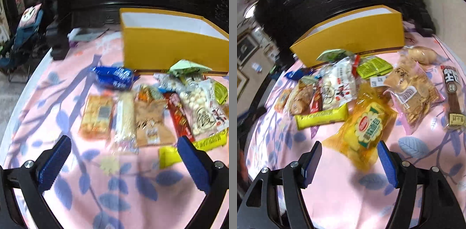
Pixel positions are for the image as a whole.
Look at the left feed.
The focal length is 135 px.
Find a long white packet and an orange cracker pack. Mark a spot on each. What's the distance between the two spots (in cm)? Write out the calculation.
Long white packet: at (126, 117), depth ≈ 21.8 cm
Orange cracker pack: at (97, 117), depth ≈ 21.1 cm
Offset across the image ≈ 4.6 cm
Depth offset = 21.8 − 21.1 = 0.7 cm
Total distance = √(offset across the image² + depth offset²) = √(4.6² + 0.7²) = 4.7 cm
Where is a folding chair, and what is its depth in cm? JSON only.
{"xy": [22, 42], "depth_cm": 122.2}
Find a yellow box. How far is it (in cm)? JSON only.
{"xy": [179, 51], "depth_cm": 27.0}
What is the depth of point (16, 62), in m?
1.156
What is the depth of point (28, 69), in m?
1.617
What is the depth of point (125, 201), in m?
0.149
